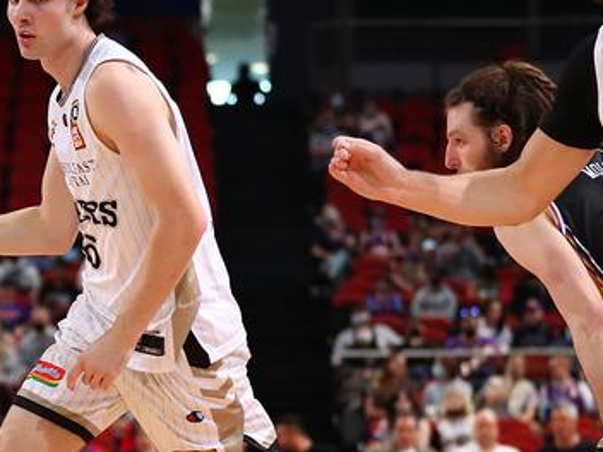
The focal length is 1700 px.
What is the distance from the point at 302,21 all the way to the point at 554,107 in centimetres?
2151

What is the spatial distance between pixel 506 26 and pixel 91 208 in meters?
17.0

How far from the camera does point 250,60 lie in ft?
87.9

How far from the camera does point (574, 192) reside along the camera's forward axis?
551cm

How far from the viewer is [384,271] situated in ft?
57.8

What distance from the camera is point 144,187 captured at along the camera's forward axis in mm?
5140

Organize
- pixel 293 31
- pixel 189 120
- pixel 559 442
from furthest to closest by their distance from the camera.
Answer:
1. pixel 293 31
2. pixel 189 120
3. pixel 559 442

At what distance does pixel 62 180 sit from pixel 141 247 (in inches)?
24.7

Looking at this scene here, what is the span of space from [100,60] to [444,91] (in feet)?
54.9

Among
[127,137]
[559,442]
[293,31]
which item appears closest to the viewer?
[127,137]

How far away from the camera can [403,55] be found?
2197 cm

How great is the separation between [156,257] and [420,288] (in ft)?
39.0

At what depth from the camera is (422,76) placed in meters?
22.0

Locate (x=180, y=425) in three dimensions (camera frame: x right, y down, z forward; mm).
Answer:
(-388, 641, 5468)

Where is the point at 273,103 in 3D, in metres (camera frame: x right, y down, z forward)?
(-0.40, -1.75, 24.36)

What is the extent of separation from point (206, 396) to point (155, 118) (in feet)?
3.08

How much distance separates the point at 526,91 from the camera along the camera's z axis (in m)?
5.53

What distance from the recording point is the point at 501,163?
553 centimetres

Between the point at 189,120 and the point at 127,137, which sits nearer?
the point at 127,137

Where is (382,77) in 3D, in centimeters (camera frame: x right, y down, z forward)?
(105, -191, 2197)

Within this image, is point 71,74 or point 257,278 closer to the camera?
point 71,74

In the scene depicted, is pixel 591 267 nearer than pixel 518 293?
Yes

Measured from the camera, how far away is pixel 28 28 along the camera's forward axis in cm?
542
